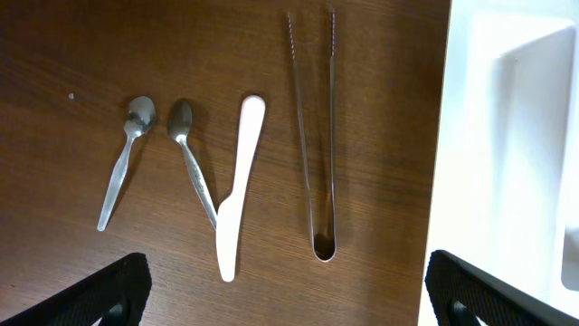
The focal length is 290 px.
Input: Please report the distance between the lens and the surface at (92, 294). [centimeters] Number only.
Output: 6.9
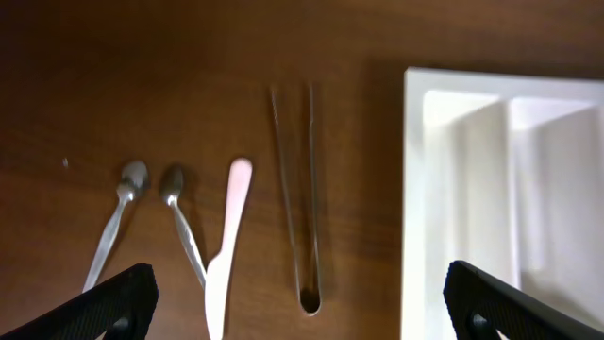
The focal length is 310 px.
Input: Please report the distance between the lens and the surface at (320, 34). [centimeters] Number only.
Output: 34.7
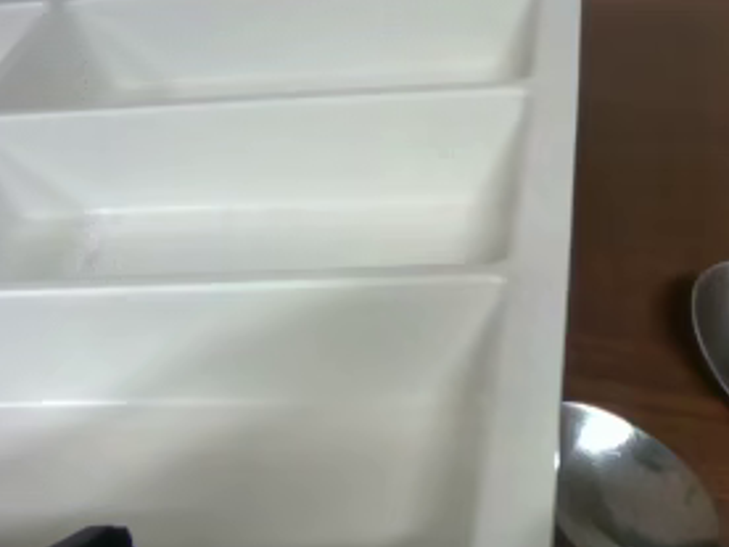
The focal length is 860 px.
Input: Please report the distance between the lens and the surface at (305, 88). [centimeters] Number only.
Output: 45.0
